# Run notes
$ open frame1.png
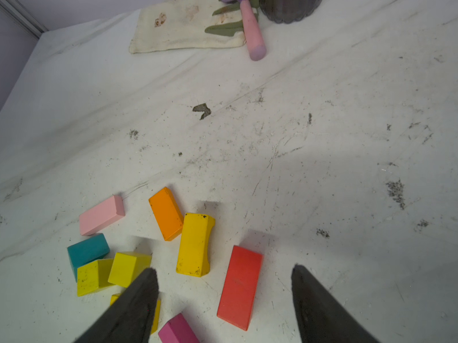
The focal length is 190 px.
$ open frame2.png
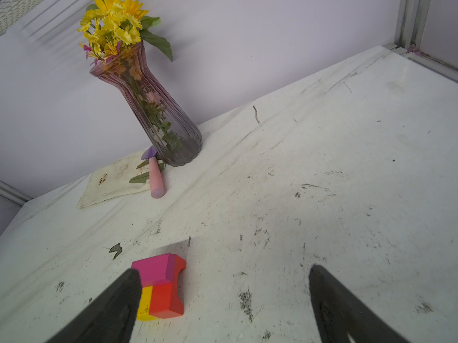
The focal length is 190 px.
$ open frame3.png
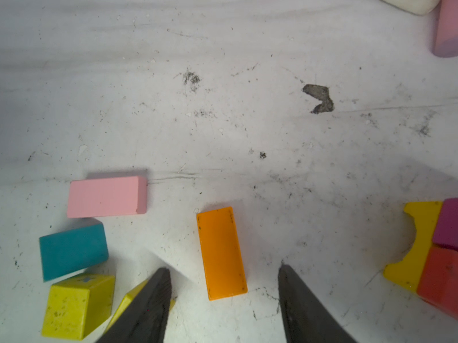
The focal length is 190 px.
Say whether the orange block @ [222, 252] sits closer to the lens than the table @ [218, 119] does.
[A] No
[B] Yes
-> B
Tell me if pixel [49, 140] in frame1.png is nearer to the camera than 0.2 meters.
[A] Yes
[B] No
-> B
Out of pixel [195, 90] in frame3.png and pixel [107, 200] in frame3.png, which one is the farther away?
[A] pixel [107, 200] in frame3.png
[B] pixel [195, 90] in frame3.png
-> B
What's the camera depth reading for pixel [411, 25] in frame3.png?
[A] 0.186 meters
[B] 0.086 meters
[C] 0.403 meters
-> A
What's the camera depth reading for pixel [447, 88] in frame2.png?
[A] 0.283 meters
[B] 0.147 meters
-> A
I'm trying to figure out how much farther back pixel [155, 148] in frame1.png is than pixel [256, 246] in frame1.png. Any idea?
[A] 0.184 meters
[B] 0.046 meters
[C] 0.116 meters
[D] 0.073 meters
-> D
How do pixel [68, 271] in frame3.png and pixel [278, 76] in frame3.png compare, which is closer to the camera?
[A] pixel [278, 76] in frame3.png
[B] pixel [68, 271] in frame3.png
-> B
